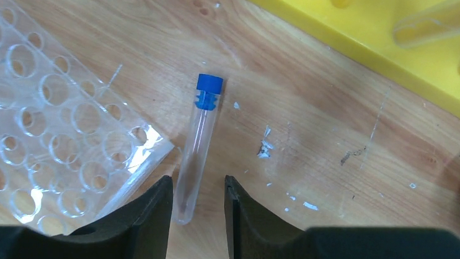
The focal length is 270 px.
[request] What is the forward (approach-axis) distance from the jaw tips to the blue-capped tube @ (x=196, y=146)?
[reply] 0.016 m
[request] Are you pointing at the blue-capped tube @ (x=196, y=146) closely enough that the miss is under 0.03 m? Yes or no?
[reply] yes
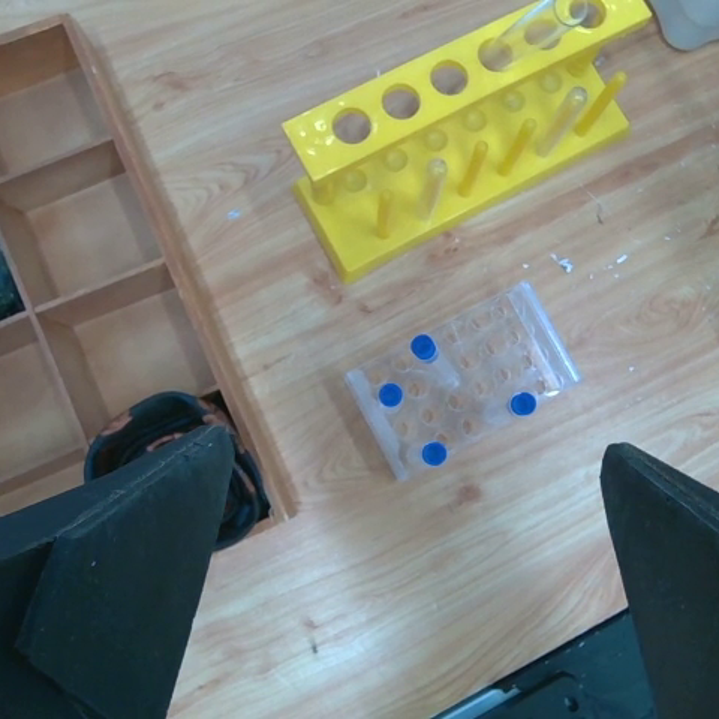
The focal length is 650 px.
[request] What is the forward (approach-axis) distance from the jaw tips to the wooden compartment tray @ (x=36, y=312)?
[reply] 0.179 m
